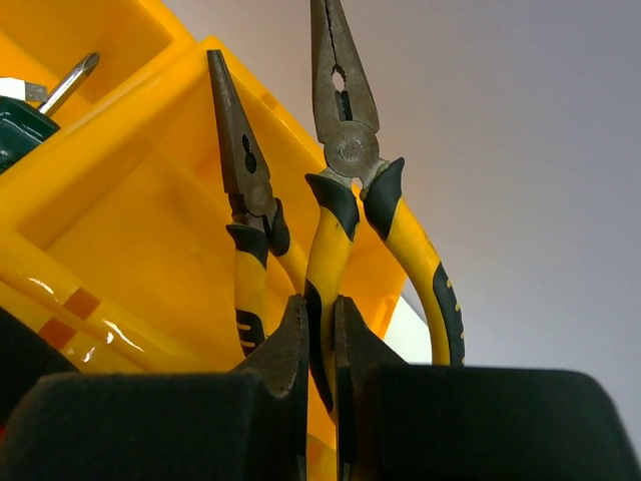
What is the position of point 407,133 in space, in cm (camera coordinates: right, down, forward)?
(4.6, -6.1, 22.1)

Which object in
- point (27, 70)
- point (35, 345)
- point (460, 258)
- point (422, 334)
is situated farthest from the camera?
point (422, 334)

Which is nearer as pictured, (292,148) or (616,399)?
(292,148)

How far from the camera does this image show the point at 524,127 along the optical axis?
192 millimetres

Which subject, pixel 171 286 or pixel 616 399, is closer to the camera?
pixel 171 286

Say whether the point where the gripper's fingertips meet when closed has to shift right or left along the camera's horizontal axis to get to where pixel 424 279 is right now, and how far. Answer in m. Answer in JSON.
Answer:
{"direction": "right", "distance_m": 0.036}

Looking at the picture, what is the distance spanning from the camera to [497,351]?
29.9cm

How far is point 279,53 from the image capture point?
22.3 centimetres

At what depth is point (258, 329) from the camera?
0.610ft

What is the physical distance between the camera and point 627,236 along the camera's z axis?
20.3cm

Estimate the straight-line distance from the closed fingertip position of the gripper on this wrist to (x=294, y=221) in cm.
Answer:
7.0

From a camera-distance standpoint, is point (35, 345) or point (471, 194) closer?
point (35, 345)

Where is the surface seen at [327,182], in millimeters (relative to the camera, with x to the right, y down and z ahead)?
(1, -21, 134)

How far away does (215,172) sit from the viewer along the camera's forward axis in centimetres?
21.0

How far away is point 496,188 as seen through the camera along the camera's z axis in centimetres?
21.8

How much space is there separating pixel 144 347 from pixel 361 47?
174 mm

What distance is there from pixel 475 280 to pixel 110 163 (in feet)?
0.738

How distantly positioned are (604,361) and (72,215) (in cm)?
31.9

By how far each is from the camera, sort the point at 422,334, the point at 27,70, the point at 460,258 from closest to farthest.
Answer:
1. the point at 27,70
2. the point at 460,258
3. the point at 422,334

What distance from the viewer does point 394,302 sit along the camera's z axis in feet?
0.774

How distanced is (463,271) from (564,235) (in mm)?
66

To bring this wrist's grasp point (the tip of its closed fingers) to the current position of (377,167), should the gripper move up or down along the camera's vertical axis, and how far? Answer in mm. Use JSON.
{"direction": "up", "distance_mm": 49}

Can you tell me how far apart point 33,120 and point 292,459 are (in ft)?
0.529

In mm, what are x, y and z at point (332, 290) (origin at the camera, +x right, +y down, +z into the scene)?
(2, 16, 135)

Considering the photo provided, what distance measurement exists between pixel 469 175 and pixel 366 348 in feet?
0.526

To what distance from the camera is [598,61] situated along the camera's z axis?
16.3cm

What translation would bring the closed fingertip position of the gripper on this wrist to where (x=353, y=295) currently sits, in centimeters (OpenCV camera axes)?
(1.9, 0.8, 8.9)
